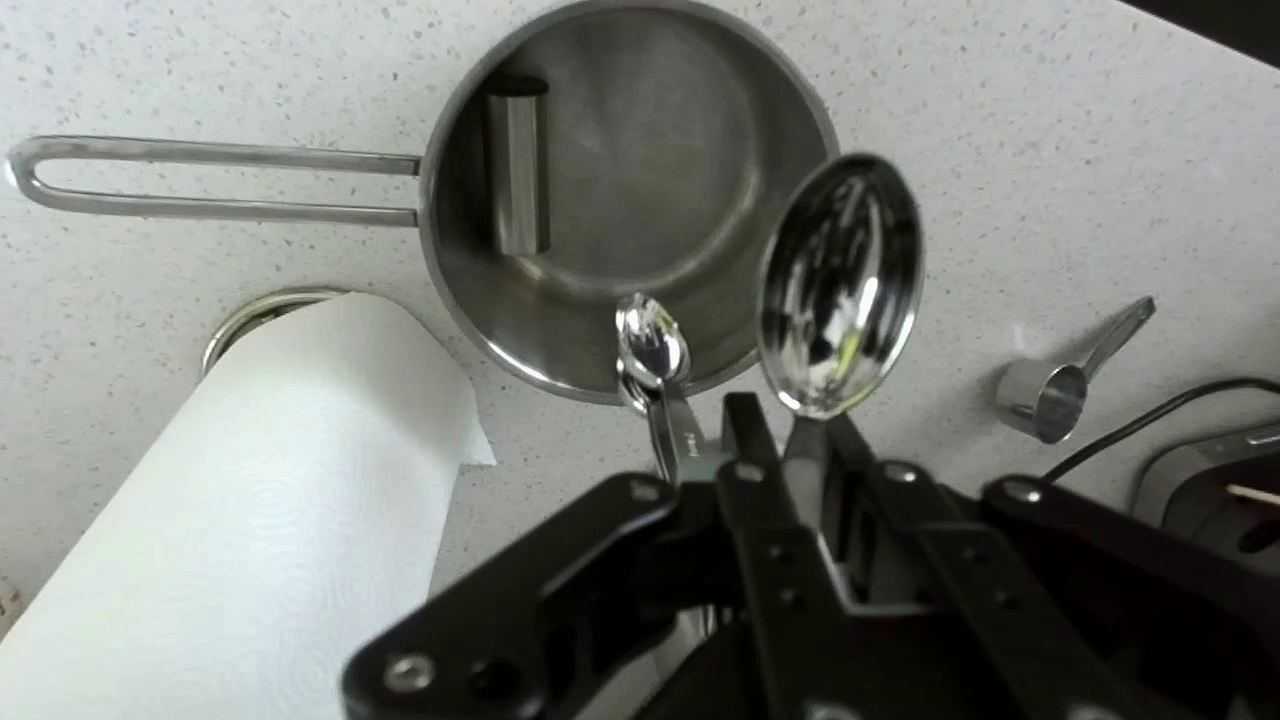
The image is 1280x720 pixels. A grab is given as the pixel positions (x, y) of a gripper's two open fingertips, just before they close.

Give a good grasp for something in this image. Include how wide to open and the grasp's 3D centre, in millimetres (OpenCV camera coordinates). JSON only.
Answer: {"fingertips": [[1007, 431], [1071, 346]], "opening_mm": 71, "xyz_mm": [262, 19, 490]}

